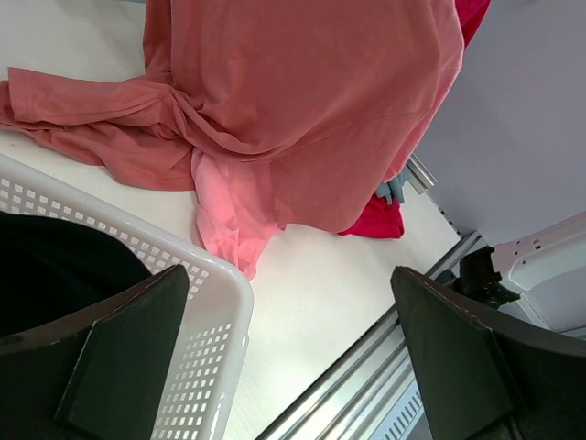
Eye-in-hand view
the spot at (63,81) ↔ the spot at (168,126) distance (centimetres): 13.3
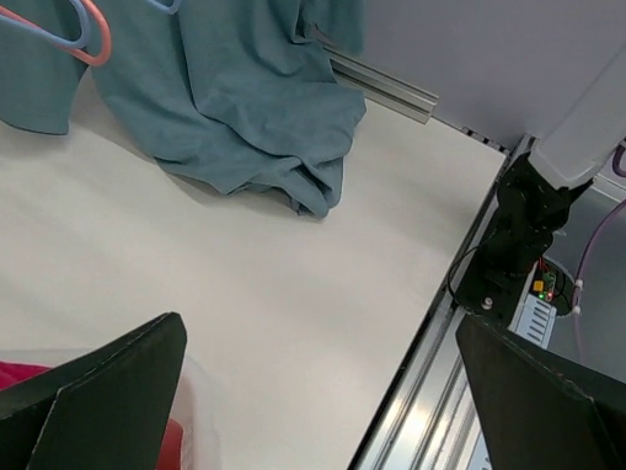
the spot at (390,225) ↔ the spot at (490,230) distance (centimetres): 13.6
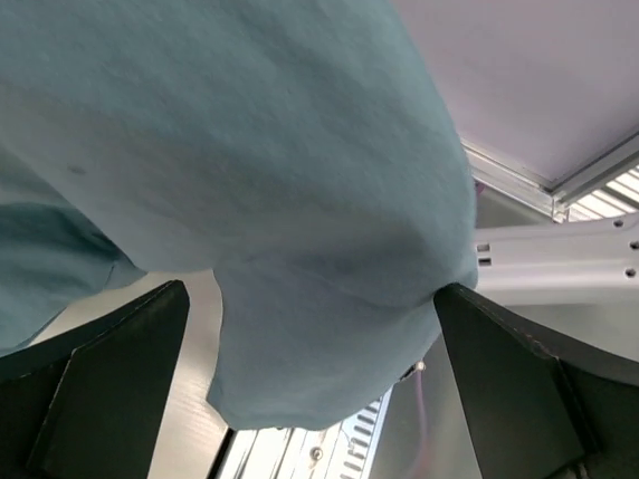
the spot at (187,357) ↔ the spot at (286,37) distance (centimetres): 36.2
